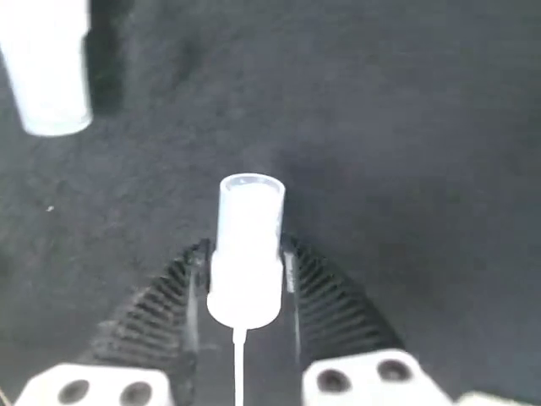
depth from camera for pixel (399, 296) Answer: approximately 16.0 centimetres
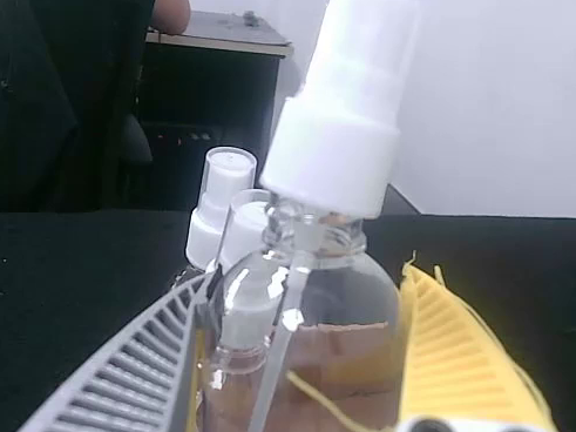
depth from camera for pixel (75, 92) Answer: approximately 60.9 centimetres
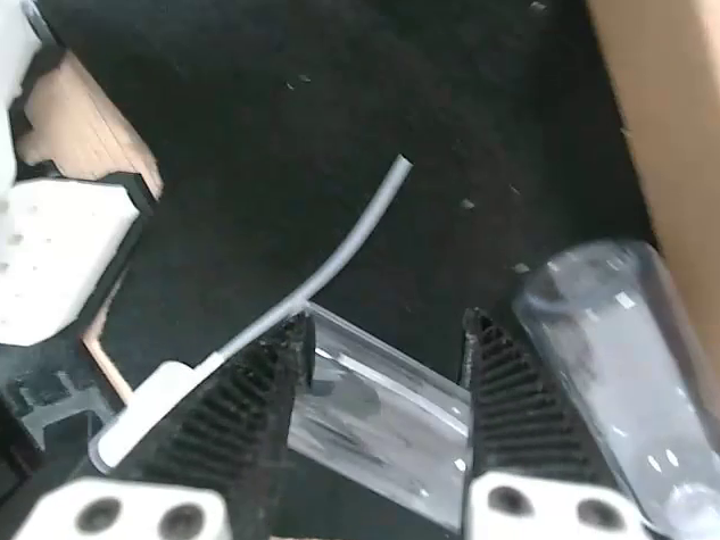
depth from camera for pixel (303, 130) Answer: approximately 16.5 centimetres
